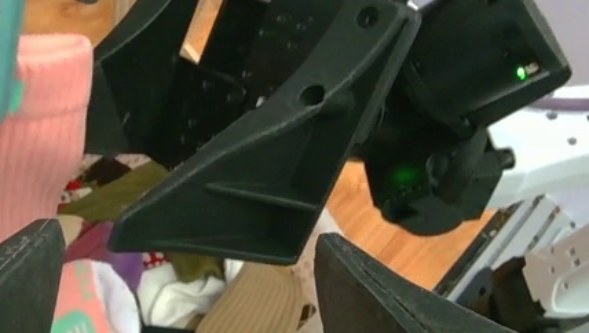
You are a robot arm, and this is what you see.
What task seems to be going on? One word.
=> Laundry
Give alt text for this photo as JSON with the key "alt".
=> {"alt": "Wrist-camera view of black robot gripper parts above a pile of colorful socks and fabric, with a pink sock at the left"}
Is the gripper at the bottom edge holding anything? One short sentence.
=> No, nothing can be seen held between its dark fingers.
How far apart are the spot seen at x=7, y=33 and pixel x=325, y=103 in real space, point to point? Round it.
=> 4 in
